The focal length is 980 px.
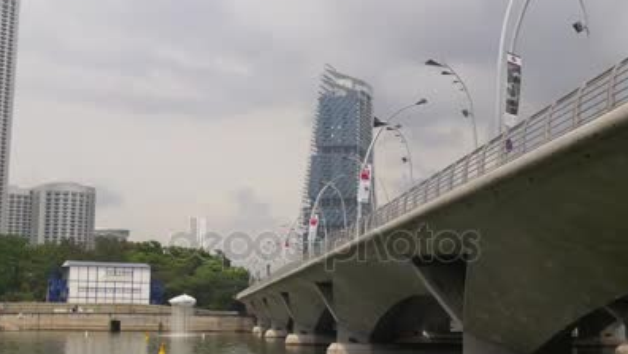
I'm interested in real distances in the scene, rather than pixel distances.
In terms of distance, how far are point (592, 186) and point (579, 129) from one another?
2082 mm

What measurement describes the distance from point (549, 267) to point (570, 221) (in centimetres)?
362

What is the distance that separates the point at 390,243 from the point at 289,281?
126 ft

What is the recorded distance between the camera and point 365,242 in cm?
4520

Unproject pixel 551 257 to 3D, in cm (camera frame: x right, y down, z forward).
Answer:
(693, 236, 2865)

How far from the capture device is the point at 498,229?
98.5 ft

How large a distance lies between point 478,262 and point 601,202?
9.74m

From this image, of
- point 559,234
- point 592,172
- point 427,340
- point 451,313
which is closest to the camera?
point 592,172

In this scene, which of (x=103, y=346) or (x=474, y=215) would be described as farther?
(x=103, y=346)

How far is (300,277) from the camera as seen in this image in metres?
71.7

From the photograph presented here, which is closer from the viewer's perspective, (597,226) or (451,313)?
(597,226)

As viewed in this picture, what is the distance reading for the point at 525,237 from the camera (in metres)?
28.8

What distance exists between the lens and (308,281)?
71.4m

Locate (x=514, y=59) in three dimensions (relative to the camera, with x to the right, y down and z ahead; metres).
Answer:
(6.62, -3.87, 32.14)

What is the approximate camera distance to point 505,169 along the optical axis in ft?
86.2

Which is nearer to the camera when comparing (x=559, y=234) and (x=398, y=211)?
(x=559, y=234)

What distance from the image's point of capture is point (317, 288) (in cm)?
6880

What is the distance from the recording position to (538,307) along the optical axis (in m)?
31.3

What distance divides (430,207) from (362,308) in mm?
28086

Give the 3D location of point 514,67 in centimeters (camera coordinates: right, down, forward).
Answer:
(662, -361, 3215)

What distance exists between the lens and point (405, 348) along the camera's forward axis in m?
63.4

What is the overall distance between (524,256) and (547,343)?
5.07 meters

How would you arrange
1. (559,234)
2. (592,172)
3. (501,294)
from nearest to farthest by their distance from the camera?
(592,172) → (559,234) → (501,294)
